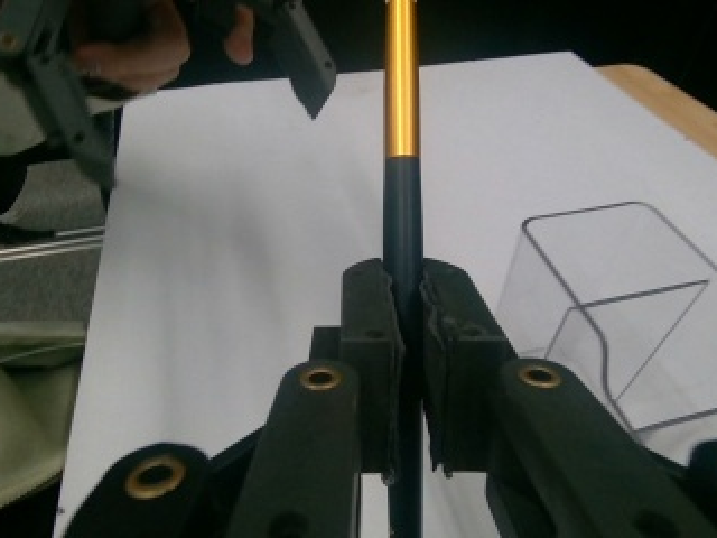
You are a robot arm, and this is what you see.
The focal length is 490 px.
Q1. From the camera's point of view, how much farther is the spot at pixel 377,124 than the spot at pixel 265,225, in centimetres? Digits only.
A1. 10.0

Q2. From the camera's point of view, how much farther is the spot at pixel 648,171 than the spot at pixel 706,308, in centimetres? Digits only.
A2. 22.1

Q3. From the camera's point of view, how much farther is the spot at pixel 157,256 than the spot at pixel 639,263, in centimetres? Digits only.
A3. 11.0

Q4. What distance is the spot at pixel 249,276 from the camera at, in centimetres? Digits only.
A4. 31.1

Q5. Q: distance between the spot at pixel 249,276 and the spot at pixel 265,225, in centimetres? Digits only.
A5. 5.0

